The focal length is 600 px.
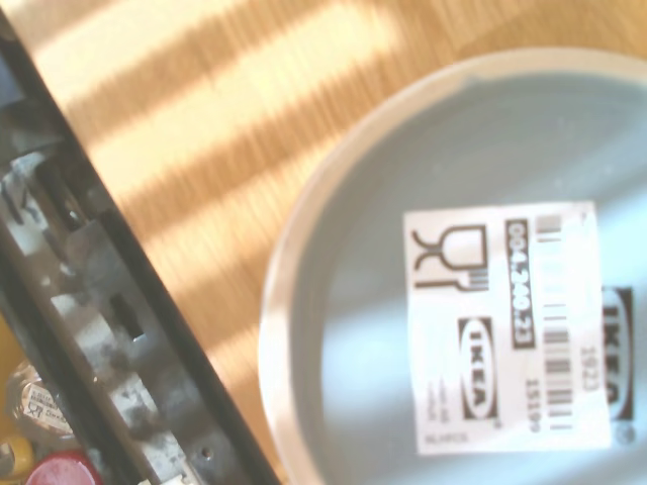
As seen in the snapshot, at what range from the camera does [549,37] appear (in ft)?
0.528

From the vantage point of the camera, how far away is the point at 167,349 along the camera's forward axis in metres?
0.251

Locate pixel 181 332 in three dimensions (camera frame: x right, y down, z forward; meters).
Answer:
(-0.063, 0.036, 0.254)

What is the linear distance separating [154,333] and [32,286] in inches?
2.64

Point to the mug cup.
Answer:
[475, 293]

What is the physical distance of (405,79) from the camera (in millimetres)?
165

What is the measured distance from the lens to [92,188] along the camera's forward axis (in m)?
0.260

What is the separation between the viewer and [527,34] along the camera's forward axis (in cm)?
16.1

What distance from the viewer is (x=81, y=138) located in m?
0.174

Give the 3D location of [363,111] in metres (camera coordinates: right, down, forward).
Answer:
(0.009, -0.037, 0.167)

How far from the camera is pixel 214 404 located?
9.93 inches

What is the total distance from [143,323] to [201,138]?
0.110 metres

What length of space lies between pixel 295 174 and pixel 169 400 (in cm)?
13.1

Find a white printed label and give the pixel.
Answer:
(511, 328)

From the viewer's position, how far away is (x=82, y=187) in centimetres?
26.2
